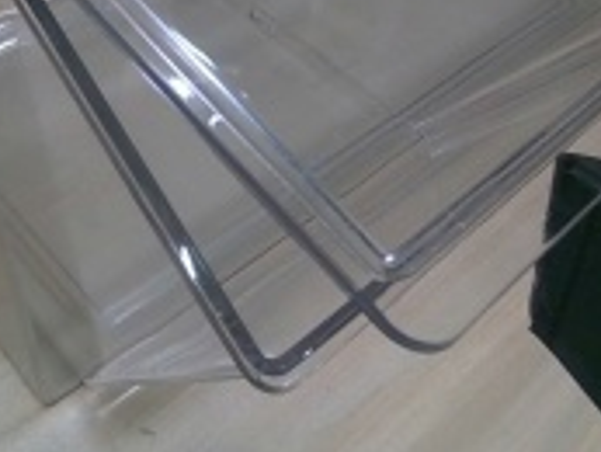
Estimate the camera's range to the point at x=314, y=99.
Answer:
24.2 cm
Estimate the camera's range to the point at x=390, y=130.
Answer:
24.0 cm
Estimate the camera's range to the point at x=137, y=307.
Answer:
18.2 cm
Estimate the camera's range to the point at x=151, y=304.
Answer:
18.4 cm
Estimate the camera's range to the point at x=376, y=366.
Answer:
19.0 cm
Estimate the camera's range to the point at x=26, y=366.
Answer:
15.8 cm
